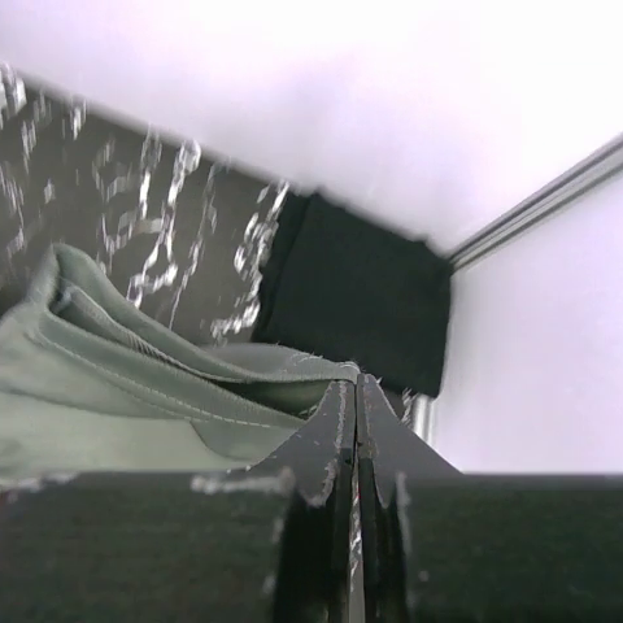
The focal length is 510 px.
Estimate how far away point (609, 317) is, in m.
0.518
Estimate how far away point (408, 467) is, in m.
0.081
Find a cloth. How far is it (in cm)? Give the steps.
Pixel: (357, 292)
Edge pixels: (267, 260), (447, 325)
Apparent span = √((447 − 267)² + (325 − 260)²) = 191 px
Real span ≈ 26.4 cm
Distance = focal length × real span / apparent span = 510 × 26.4 / 191 = 70.5 cm
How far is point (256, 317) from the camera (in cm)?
64.4
